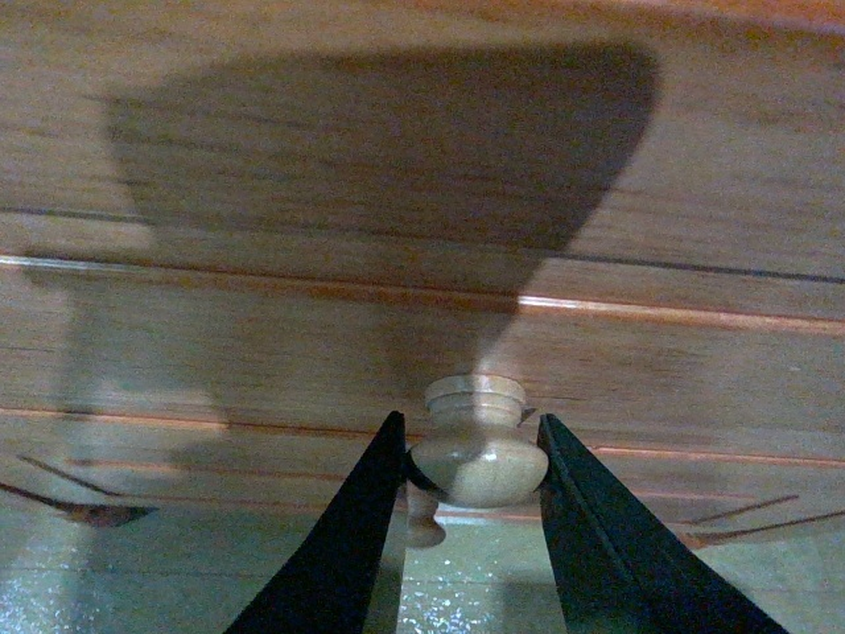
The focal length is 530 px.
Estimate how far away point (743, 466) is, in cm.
15.6
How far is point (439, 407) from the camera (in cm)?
9.2
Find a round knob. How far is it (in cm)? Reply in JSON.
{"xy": [477, 458], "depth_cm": 8.2}
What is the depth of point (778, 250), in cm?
6.4
